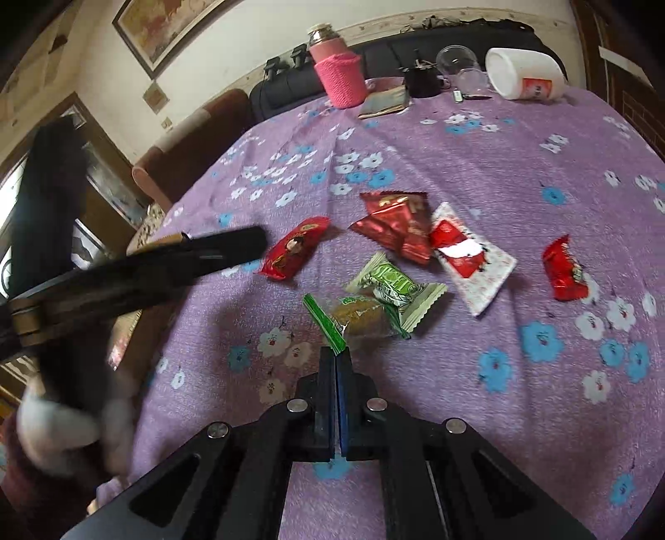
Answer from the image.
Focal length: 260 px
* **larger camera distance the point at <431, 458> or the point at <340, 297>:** the point at <340, 297>
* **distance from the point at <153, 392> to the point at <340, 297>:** 8.2 in
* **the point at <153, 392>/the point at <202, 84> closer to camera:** the point at <153, 392>
